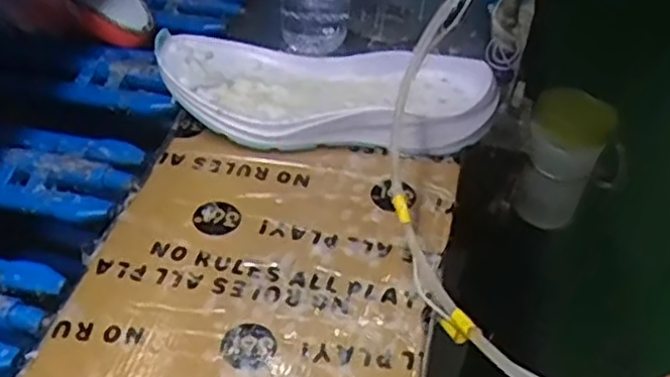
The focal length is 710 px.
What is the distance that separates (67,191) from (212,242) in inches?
6.77

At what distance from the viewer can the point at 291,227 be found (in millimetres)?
518

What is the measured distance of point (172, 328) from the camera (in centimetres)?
45.3

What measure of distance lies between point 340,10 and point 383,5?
0.04 metres

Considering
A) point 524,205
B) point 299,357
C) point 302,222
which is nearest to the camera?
point 299,357

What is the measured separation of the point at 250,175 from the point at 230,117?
0.159ft

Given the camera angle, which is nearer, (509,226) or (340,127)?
(340,127)

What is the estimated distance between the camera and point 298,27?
681 mm

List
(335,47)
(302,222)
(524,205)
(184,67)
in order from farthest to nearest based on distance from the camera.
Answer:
(524,205)
(335,47)
(184,67)
(302,222)

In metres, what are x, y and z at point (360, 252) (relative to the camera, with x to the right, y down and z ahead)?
(0.018, 0.046, 0.508)

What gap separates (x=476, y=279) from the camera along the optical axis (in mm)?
834

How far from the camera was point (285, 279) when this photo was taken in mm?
485

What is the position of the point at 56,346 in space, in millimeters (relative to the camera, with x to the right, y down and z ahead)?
(-172, 97, 440)

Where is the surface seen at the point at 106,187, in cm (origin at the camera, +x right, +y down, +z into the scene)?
(-19.2, 0.0, 59.9)

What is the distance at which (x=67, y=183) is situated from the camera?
597mm

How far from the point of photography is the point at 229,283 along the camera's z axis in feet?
1.57

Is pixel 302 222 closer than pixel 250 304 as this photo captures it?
No

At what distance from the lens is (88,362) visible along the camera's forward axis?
432mm

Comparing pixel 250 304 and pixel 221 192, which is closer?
pixel 250 304

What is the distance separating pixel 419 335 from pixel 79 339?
214mm

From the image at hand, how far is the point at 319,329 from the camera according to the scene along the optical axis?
457 mm

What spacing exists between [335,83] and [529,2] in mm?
315

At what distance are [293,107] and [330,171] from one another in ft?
0.23
